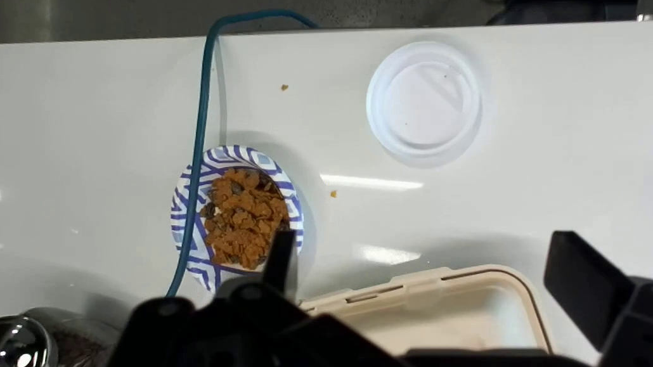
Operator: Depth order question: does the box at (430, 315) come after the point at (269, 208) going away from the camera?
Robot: No.
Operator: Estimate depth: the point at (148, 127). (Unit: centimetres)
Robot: 52.6 centimetres.
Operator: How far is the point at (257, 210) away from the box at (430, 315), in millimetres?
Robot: 200 millimetres.
